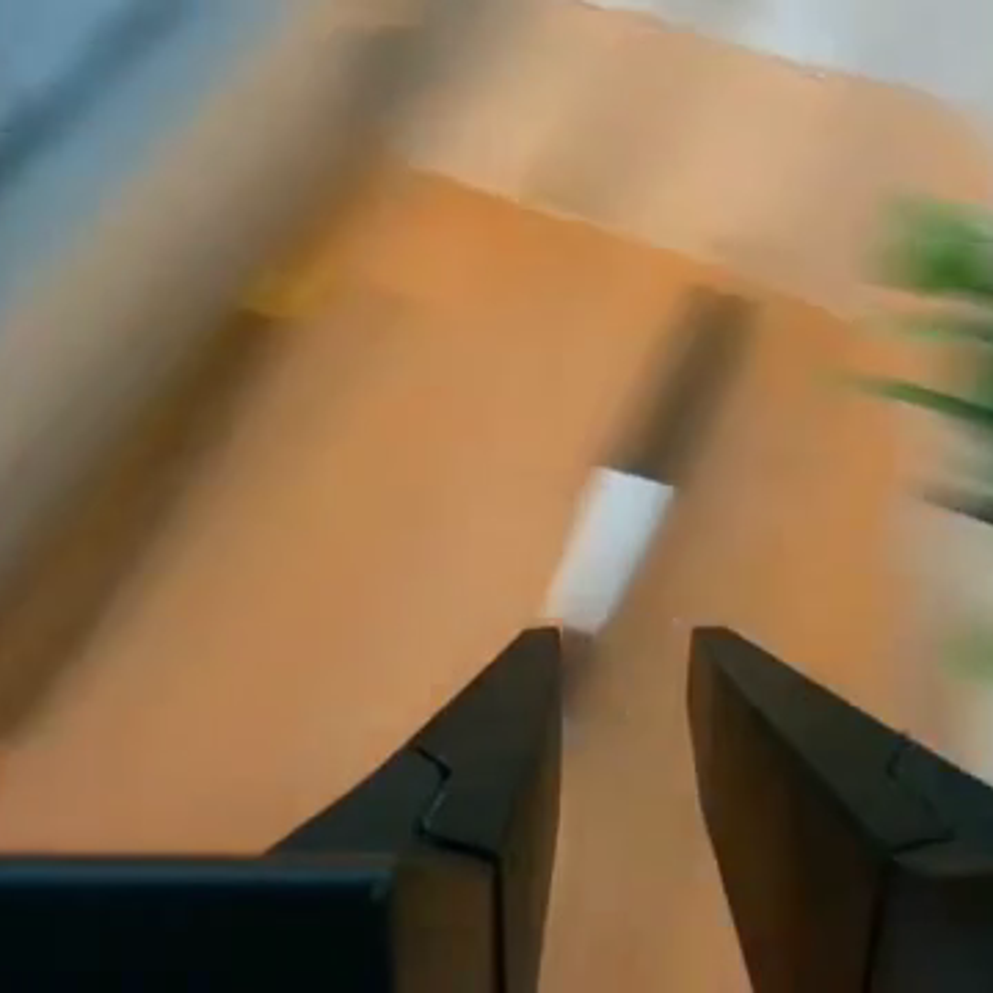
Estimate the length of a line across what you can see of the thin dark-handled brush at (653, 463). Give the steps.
Actual size: about 2.0 cm
Endpoints: (616, 445), (682, 478)
Size in the image = sqrt((682 - 616)^2 + (478 - 445)^2) = 74 px
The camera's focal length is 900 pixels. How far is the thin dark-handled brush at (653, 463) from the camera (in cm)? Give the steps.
Distance from the camera = focal length * actual size / size in the image = 900 * 2.0 / 74 = 24.3 cm
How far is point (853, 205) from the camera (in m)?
0.290
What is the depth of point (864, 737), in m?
0.076
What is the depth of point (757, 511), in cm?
23.4
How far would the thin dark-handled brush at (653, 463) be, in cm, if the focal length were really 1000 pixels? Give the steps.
Distance from the camera = focal length * actual size / size in the image = 1000 * 2.0 / 74 = 27.0 cm
